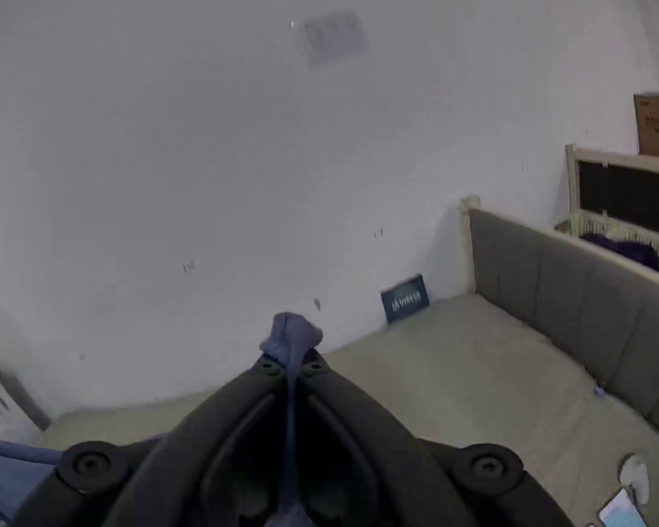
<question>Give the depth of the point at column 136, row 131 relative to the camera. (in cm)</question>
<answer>Somewhere near 62.9cm.</answer>
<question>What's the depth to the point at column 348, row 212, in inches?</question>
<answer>Maybe 34.3in.</answer>
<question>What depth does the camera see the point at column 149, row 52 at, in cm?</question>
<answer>Around 54.8cm.</answer>
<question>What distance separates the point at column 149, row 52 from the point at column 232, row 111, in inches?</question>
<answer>Somewhere around 13.0in.</answer>
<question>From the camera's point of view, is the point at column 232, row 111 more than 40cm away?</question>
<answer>yes</answer>
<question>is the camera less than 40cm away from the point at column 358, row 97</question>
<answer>no</answer>
